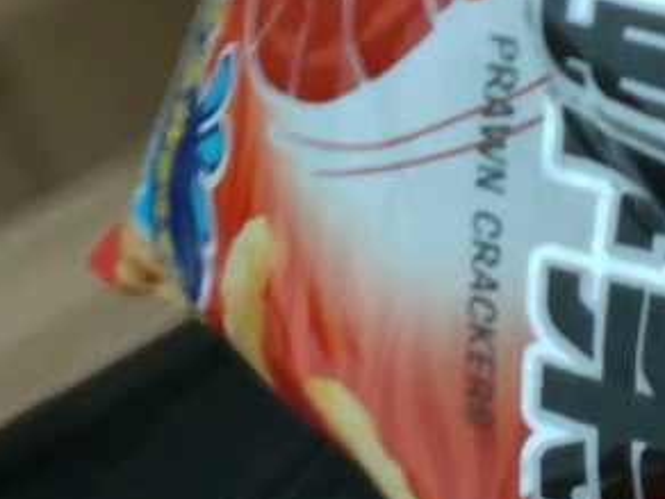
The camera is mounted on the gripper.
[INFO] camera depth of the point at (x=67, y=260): 32.6 centimetres
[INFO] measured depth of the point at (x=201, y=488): 43.9 centimetres
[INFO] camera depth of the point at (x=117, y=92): 46.9 centimetres
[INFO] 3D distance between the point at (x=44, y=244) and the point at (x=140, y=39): 17.8 centimetres
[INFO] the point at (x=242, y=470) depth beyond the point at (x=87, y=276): 9.8 centimetres
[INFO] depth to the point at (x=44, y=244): 31.2 centimetres
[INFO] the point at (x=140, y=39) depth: 47.4 centimetres
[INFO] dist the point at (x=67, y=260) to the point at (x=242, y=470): 13.7 centimetres
